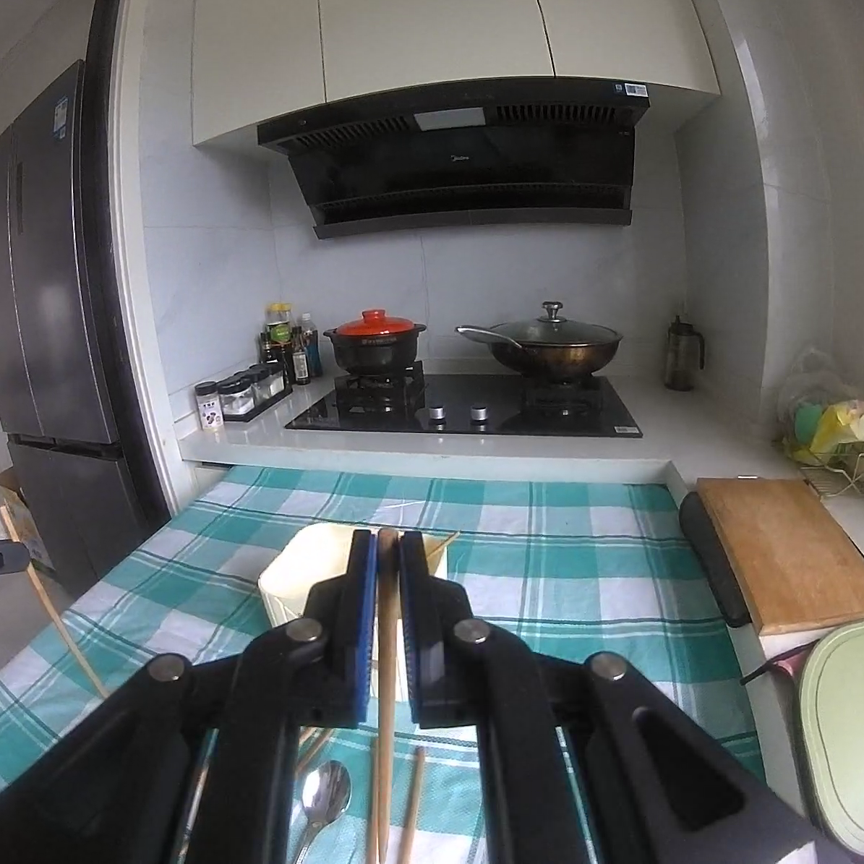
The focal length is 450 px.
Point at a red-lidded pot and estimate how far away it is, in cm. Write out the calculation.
Position in the image: (377, 343)
Edges: (329, 329), (415, 357)
Span in the image = √((415 - 329)² + (357 - 329)²) = 90 px
Physical span ≈ 22.0 cm
Distance = focal length × physical span / span in the image = 450 × 22.0 / 90 = 110.0 cm
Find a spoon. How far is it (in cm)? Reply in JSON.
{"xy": [325, 797], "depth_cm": 27.0}
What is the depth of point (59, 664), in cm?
40.0
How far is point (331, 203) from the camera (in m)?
1.121
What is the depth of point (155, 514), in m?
1.010
